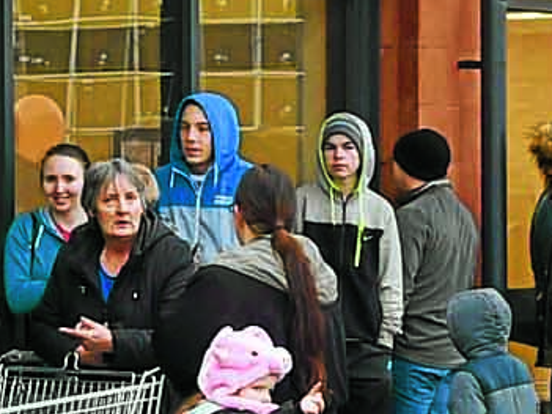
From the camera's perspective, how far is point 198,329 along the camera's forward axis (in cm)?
868

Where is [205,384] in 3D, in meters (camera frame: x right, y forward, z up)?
(-0.20, 8.43, -0.52)

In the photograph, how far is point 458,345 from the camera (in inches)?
407

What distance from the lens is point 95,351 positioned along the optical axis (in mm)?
10082

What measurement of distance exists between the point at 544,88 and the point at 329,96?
5.46 ft

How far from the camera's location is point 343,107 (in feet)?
43.9

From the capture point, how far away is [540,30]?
47.9ft

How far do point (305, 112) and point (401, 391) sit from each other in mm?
1385

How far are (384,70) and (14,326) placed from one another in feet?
9.32

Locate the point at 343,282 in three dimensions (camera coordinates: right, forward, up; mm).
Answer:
(280, 12017, -312)

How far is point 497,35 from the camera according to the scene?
1363cm

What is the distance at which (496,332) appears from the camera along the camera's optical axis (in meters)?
10.2

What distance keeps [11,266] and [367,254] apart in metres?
1.74

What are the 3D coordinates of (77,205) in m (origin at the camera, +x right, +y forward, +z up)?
(-0.74, 10.89, 0.01)

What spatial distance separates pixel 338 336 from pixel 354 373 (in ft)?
9.64

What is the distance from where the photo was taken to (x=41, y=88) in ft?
38.9

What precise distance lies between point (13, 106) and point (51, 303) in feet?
4.77

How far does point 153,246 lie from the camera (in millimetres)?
10115
